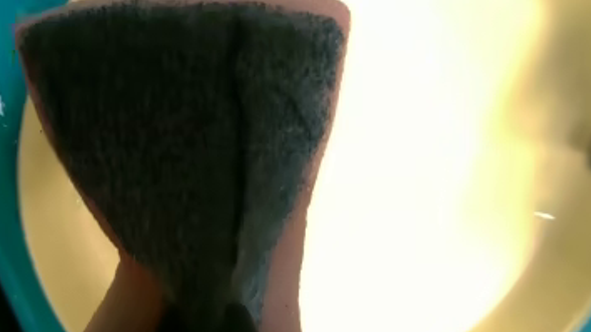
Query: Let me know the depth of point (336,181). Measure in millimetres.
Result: 178
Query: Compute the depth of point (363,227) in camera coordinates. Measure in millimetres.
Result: 187
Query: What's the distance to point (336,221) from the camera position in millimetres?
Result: 183
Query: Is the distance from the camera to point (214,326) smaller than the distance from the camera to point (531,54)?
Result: Yep.
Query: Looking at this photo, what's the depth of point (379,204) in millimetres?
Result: 185
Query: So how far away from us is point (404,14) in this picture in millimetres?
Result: 167
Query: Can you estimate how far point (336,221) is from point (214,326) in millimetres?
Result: 101
